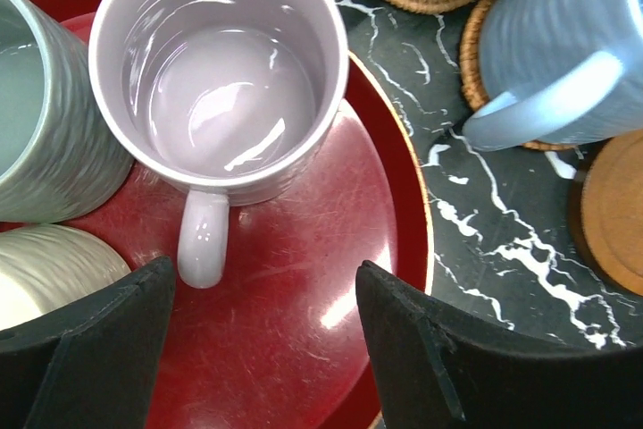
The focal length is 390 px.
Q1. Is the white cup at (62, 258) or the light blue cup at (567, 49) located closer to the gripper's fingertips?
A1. white cup

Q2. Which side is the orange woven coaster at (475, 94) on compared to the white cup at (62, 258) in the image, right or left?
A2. right

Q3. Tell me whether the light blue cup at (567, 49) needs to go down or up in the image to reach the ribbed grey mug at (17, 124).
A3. down

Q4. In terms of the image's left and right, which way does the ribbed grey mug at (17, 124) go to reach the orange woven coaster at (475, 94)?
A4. right

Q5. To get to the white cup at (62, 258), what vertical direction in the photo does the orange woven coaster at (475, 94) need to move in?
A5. down

